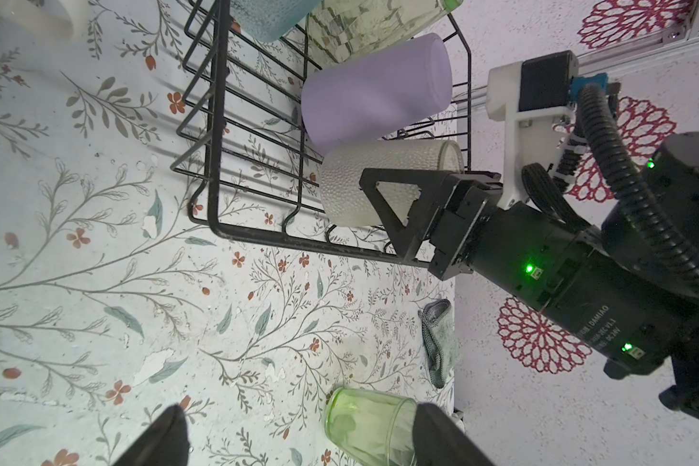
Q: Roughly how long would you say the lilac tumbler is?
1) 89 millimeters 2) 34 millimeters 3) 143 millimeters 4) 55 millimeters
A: 3
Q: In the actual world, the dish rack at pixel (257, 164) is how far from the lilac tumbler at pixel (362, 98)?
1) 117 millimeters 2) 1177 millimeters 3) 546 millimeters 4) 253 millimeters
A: 1
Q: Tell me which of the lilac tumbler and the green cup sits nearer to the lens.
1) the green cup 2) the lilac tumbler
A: 2
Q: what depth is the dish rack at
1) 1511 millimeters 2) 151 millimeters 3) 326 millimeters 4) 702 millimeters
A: 3
